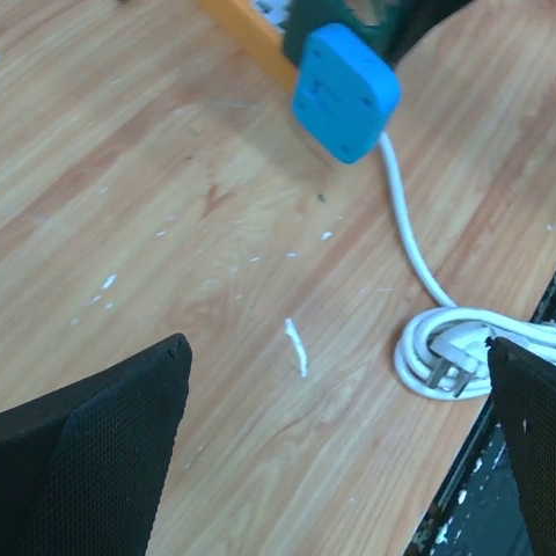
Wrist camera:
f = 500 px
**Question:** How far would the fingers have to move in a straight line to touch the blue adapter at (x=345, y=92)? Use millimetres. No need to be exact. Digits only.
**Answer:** 157

